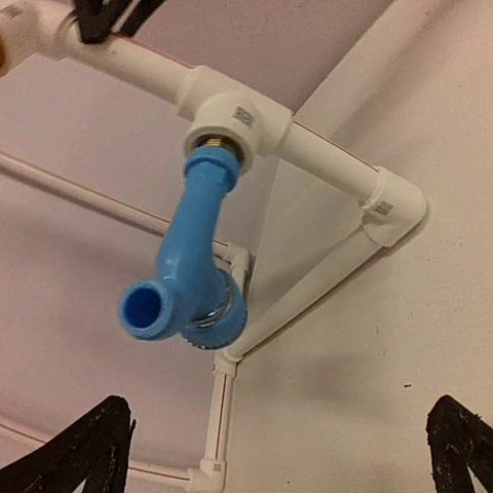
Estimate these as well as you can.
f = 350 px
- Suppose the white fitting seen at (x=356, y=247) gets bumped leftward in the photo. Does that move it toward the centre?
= yes
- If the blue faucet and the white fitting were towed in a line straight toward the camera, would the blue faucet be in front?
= yes
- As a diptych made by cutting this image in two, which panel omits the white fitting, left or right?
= left
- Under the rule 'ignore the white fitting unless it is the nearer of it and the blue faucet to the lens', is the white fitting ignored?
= yes
